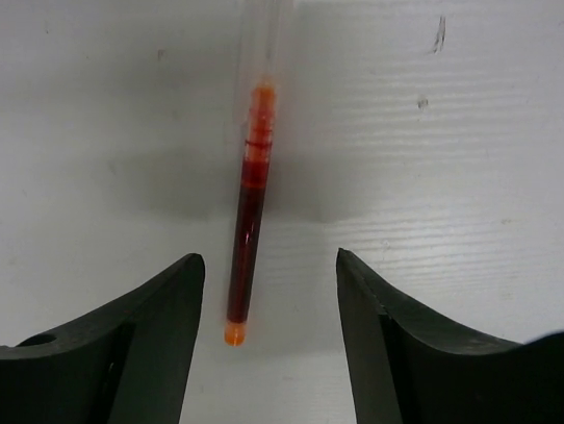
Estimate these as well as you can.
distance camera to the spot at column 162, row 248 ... 17.5 centimeters
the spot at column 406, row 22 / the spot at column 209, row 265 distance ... 12.1 centimeters
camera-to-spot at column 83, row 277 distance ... 18.2 centimeters
